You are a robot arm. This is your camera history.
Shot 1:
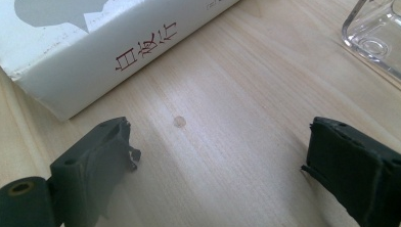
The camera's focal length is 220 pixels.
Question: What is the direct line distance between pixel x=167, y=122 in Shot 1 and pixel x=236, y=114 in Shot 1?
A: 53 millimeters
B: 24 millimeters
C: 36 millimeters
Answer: C

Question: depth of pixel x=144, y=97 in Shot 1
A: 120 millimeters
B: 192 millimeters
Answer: A

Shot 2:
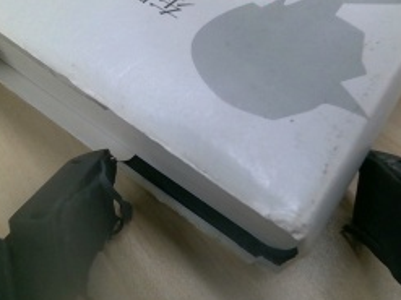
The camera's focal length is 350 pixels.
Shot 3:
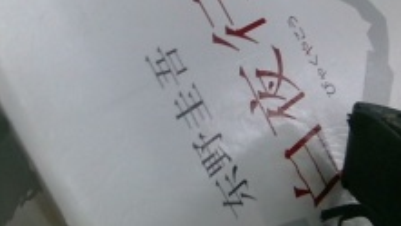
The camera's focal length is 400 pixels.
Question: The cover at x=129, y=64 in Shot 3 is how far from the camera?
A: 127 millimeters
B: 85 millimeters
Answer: B

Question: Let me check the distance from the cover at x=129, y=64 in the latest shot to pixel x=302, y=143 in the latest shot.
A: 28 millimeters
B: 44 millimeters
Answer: B

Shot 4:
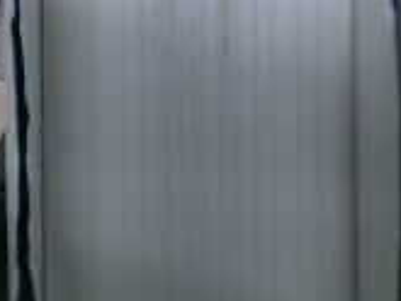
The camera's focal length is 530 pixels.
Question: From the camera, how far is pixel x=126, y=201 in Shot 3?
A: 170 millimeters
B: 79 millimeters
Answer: B

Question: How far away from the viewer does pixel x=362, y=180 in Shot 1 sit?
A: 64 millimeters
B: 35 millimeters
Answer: A

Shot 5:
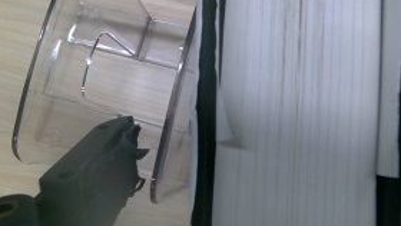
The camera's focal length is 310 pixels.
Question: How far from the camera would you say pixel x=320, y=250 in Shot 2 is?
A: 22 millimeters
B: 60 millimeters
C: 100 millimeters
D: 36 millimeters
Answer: C

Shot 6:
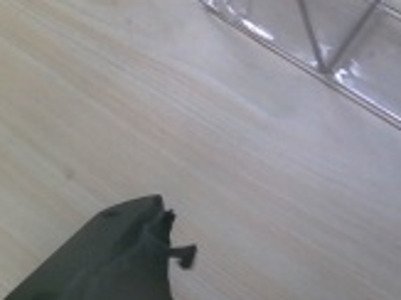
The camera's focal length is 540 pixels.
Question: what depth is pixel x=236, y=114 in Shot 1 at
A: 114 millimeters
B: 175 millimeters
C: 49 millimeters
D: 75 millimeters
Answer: A

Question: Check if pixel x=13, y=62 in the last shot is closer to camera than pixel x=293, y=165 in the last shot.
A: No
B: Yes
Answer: A

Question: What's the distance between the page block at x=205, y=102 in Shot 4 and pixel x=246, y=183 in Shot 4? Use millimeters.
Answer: 11 millimeters

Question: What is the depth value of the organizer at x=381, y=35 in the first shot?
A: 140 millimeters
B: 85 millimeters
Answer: A

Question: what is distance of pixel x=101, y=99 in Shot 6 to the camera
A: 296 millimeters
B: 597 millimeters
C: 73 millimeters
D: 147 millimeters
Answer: A

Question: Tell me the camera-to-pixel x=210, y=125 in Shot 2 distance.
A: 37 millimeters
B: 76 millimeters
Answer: B

